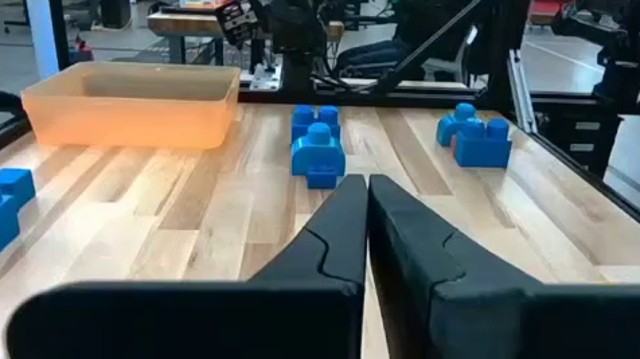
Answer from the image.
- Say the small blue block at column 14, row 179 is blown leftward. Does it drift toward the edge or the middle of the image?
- the edge
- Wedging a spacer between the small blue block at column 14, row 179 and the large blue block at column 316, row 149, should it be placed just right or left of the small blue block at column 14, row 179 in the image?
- right
